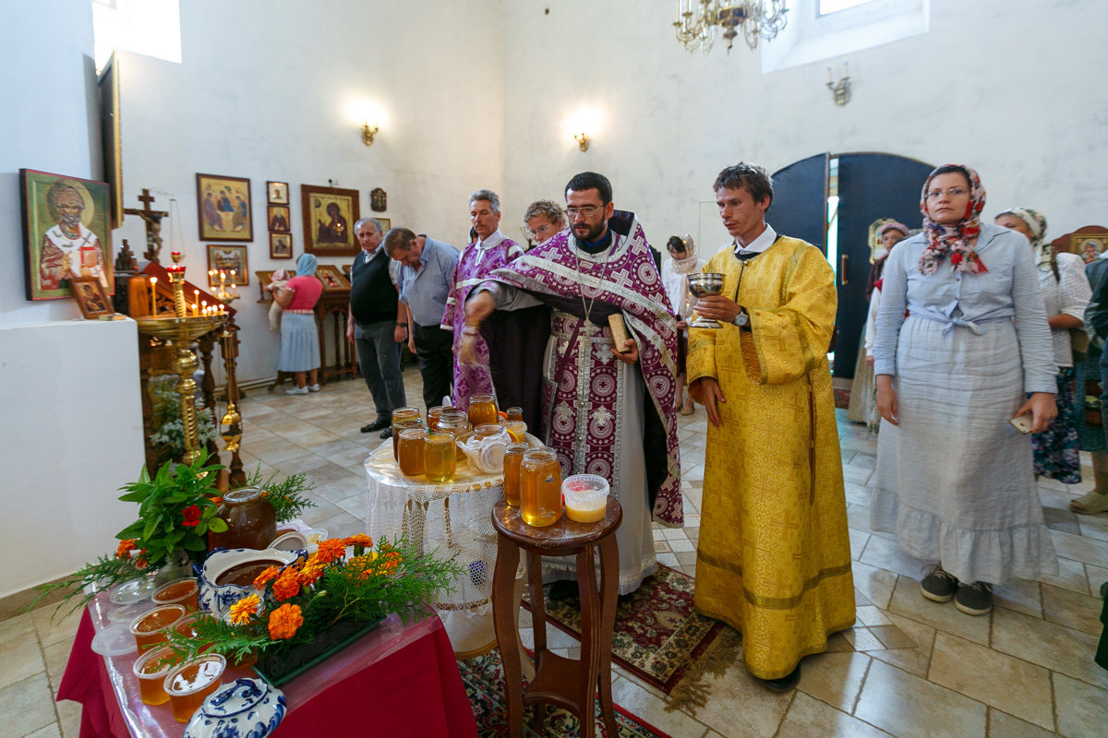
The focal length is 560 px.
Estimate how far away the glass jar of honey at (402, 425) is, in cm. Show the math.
Opposite edges: (395, 410), (398, 457)
Physical span ≈ 16.6 cm
Apparent span = √((398 - 395)² + (457 - 410)²) = 47 px
Distance from the camera = focal length · physical span / apparent span = 560 · 16.6 / 47 = 197.8 cm
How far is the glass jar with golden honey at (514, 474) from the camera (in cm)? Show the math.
Opposite edges: (521, 442), (511, 506)
Physical span ≈ 19.2 cm
Apparent span = √((521 - 511)² + (506 - 442)²) = 65 px
Distance from the camera = focal length · physical span / apparent span = 560 · 19.2 / 65 = 165.4 cm
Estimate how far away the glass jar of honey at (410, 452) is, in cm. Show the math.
Opposite edges: (413, 428), (409, 476)
Physical span ≈ 15.8 cm
Apparent span = √((413 - 409)² + (476 - 428)²) = 48 px
Distance from the camera = focal length · physical span / apparent span = 560 · 15.8 / 48 = 184.3 cm
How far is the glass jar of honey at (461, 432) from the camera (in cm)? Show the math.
Opposite edges: (457, 409), (457, 460)
Physical span ≈ 18.0 cm
Apparent span = 460 - 409 = 51 px
Distance from the camera = focal length · physical span / apparent span = 560 · 18.0 / 51 = 197.6 cm
